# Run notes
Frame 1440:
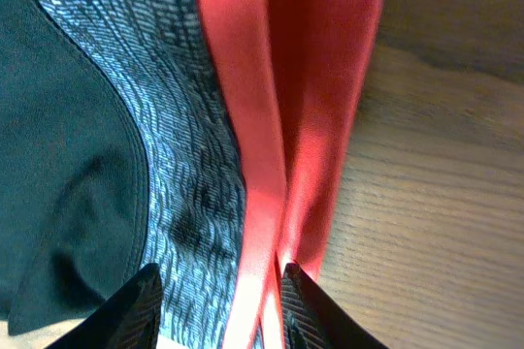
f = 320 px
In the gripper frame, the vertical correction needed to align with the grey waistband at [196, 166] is 2 centimeters up.
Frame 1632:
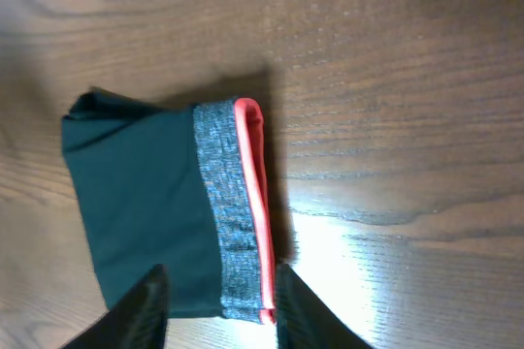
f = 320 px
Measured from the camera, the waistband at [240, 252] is 25 centimeters away.
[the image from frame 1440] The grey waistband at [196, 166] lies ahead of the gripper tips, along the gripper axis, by 5 centimeters.
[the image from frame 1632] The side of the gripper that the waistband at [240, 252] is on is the right.
